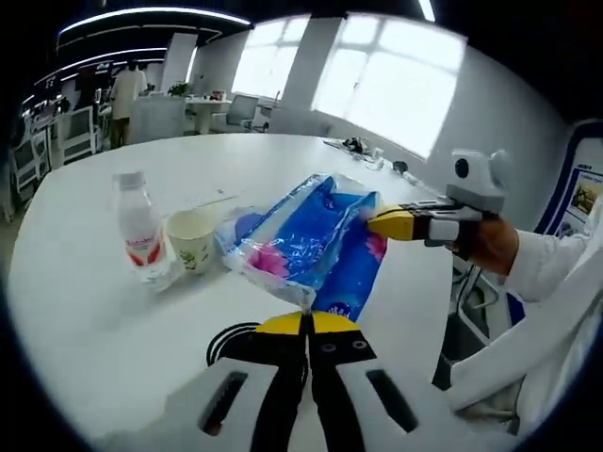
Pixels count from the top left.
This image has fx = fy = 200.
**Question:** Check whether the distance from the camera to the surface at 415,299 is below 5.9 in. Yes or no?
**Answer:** No

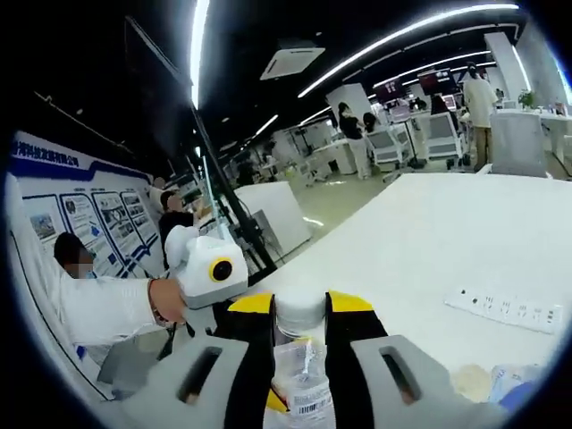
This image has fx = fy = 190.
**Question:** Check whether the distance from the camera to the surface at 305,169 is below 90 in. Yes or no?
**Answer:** No

